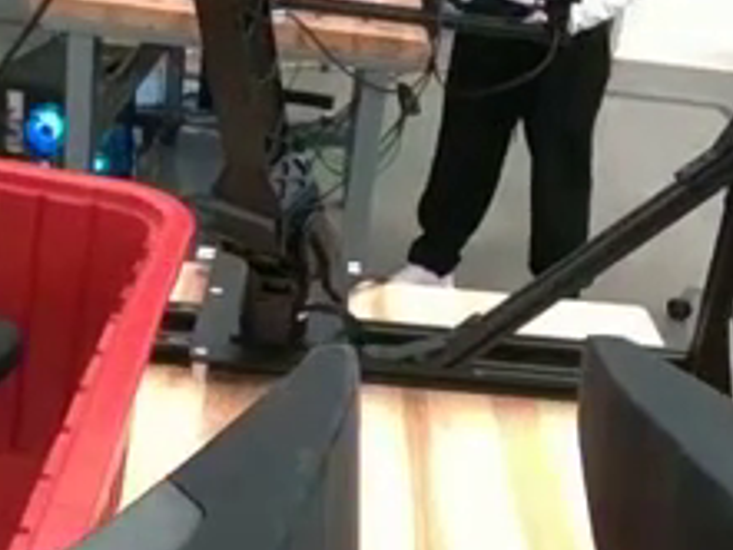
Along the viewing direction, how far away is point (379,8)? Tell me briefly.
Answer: Looks like 84.9 in.
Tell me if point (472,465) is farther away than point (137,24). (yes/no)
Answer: no
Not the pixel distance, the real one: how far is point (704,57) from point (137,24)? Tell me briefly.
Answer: Somewhere around 149.1 in.
